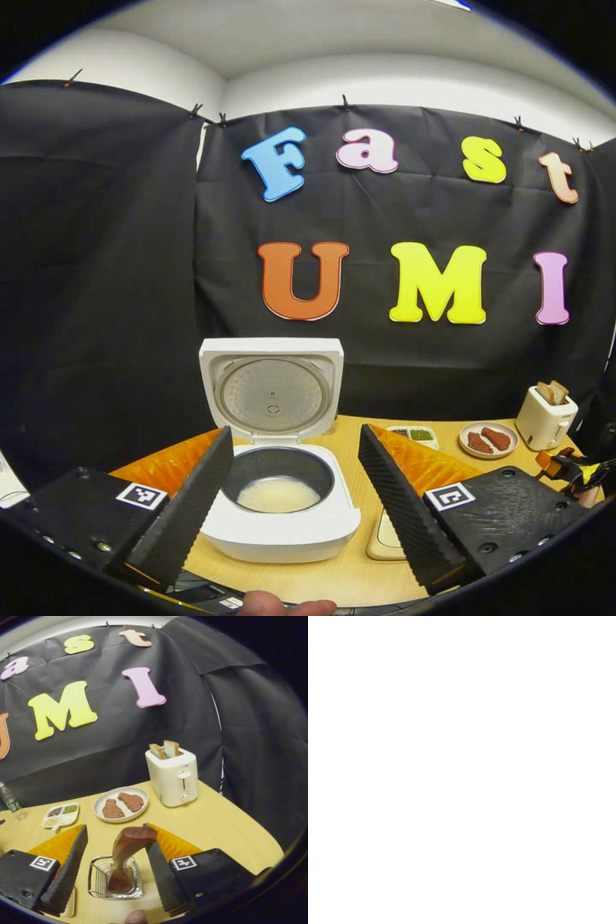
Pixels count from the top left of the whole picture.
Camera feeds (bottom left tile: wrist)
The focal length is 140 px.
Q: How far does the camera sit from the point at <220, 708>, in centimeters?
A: The depth is 73.1 cm.
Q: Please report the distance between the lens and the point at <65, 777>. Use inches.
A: 22.9 in from the camera.
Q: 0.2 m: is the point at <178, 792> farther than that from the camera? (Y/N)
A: Y
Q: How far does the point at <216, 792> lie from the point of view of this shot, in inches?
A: Roughly 17.7 in.
